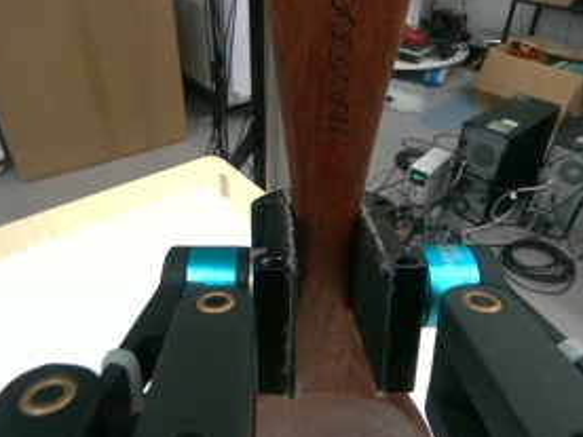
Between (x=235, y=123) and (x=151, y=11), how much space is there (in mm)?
670

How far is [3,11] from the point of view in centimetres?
145.5

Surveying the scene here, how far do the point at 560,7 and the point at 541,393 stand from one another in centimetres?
315.3

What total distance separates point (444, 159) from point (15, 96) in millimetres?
1604

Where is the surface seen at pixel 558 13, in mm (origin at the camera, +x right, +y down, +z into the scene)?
(1594, -1227, 2780)

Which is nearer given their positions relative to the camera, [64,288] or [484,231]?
[64,288]

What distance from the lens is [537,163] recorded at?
67.43 inches

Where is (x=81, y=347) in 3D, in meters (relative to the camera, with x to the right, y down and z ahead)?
(-0.208, 0.128, 0.446)

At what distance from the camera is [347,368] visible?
11.1 centimetres

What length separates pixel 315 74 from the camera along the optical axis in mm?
71

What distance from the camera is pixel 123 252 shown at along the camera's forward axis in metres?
0.562

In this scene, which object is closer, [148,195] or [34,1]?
[148,195]

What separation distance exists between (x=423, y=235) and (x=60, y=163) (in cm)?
144.4

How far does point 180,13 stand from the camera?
87.70 inches

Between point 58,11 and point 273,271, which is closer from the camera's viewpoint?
point 273,271

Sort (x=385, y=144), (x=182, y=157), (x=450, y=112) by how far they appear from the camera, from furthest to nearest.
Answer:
(x=450, y=112), (x=385, y=144), (x=182, y=157)

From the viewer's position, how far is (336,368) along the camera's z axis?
0.111 m

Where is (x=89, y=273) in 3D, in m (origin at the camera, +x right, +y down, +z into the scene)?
(-0.238, 0.065, 0.531)

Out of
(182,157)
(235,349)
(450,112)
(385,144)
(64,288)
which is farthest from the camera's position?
(450,112)

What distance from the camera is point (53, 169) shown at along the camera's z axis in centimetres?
183.2

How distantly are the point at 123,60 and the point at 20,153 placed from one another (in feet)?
1.772

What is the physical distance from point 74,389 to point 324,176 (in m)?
0.052

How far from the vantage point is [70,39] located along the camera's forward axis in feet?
5.279
